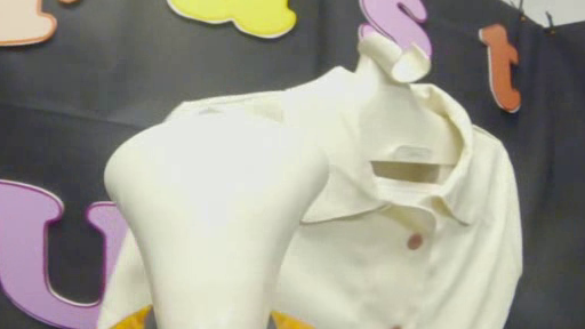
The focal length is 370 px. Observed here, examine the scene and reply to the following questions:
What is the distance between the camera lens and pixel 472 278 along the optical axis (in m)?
0.32

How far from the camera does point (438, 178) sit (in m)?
0.31

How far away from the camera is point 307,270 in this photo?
0.25m

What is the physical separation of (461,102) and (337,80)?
0.62 metres

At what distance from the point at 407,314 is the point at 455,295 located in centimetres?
6.7

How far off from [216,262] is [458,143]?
0.947 feet

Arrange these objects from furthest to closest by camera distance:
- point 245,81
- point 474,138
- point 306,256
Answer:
point 245,81, point 474,138, point 306,256

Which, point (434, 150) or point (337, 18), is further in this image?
point (337, 18)

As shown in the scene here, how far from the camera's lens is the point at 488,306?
32.9cm

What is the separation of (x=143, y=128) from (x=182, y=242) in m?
0.45

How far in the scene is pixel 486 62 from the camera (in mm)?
854

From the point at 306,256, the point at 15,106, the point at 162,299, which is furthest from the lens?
the point at 15,106

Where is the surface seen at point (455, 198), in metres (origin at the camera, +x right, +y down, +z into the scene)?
(0.143, 0.034, 0.305)

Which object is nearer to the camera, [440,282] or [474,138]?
[440,282]

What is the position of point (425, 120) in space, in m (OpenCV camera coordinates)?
(0.121, -0.043, 0.321)

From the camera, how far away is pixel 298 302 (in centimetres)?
23.8

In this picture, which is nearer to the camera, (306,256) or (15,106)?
(306,256)

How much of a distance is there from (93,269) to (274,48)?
1.689 ft

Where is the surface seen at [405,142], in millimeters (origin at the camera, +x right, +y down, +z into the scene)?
(94, -20, 300)

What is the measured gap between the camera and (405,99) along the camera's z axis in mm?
314

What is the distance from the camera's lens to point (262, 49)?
607mm

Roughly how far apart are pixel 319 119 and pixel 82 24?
45.4 centimetres

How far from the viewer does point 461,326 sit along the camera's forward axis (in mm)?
307
